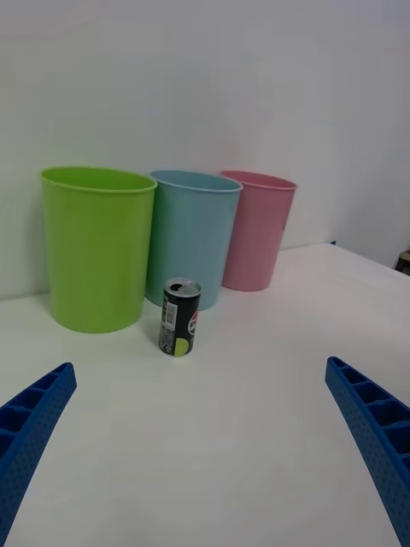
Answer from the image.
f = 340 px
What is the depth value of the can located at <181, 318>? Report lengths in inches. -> 18.1 inches
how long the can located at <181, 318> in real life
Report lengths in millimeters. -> 110 millimeters
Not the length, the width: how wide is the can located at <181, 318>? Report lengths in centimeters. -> 4.9 centimeters
